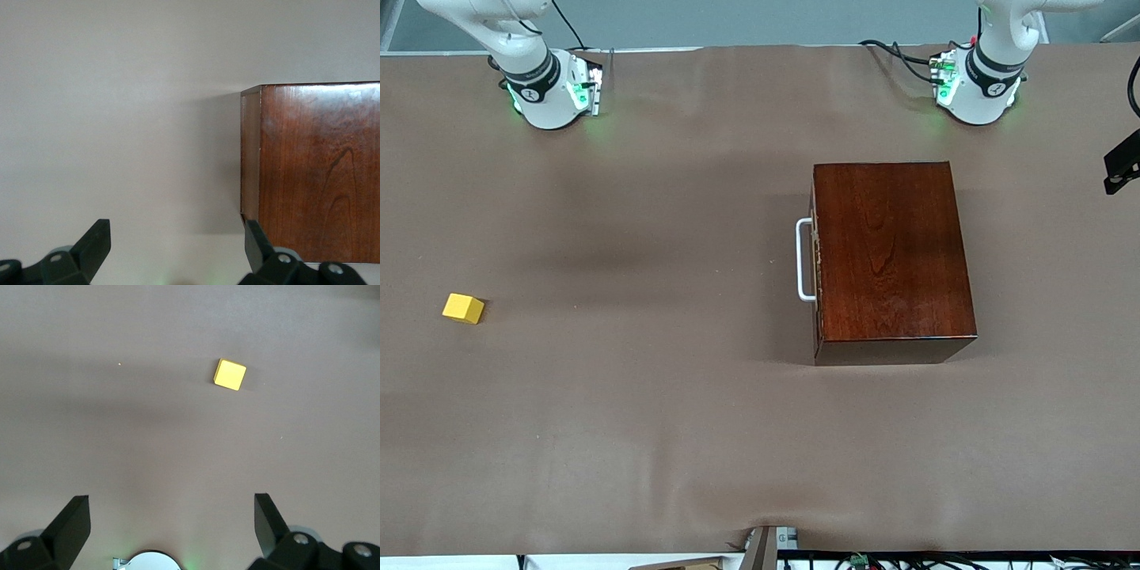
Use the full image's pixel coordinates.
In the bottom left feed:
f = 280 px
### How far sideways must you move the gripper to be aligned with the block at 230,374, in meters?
0.092 m to the right.

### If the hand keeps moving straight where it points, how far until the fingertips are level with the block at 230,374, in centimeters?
39.3 cm.

